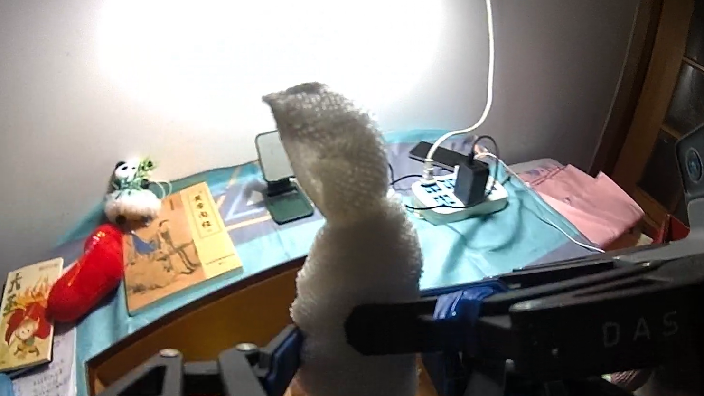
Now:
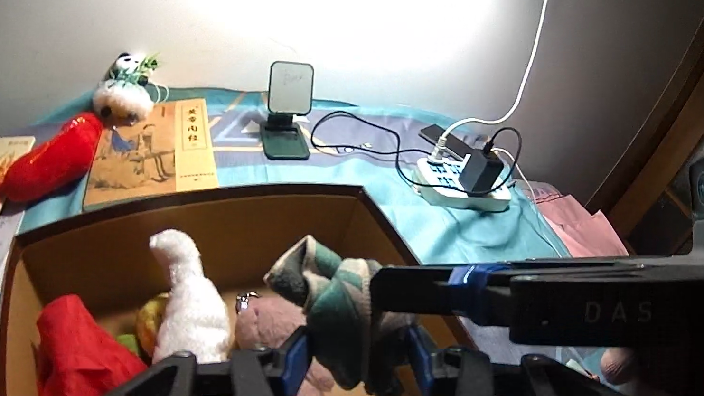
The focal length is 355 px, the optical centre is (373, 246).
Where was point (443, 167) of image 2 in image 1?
[437, 185]
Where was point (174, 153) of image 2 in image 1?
[194, 243]
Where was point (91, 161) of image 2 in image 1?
[122, 269]
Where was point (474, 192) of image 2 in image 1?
[469, 203]
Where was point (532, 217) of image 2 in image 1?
[533, 205]
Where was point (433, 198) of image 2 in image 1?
[435, 218]
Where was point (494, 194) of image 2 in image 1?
[490, 197]
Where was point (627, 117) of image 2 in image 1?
[604, 70]
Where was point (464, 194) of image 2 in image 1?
[461, 208]
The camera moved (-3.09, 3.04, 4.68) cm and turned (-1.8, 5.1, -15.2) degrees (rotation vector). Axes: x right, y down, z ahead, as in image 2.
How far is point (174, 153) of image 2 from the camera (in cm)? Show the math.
In image 1: (194, 243)
Lens distortion: too large to triangulate
Estimated depth ≈ 41.5 cm
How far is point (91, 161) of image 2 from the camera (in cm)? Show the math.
In image 1: (122, 269)
Lens distortion: too large to triangulate
Estimated depth ≈ 34.9 cm
